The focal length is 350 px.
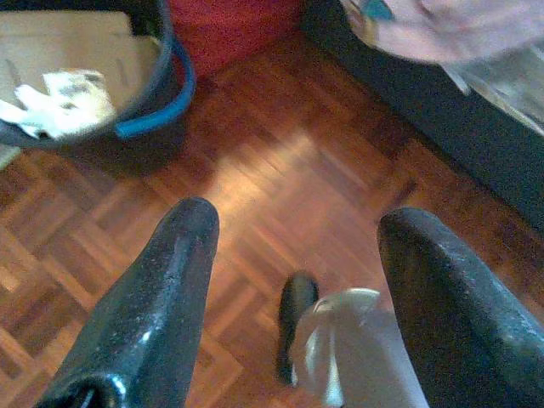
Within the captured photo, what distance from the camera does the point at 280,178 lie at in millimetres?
712

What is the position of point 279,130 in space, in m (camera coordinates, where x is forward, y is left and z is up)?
(0.731, -0.014, 0.152)

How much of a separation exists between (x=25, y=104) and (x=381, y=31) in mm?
543

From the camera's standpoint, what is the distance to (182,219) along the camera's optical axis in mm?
83

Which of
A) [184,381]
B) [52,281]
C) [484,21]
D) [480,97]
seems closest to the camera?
[184,381]

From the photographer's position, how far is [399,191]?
0.711 meters

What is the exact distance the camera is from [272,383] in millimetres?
641

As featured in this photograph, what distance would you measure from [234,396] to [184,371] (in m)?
0.658

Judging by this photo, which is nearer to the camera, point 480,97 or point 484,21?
point 484,21

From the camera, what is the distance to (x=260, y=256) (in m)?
0.683

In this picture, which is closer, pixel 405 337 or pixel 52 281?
pixel 405 337

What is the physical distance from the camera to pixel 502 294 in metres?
0.061

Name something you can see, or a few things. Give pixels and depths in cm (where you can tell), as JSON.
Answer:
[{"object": "dark bucket", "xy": [161, 94]}, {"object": "wood floor", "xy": [281, 170], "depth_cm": 71.5}]

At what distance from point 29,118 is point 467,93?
0.677 meters

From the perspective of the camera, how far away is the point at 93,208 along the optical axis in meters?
0.700

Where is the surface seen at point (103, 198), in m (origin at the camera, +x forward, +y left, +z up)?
(0.704, 0.348, 0.007)

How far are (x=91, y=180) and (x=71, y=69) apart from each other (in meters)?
0.228

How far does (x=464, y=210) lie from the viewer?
0.707 m
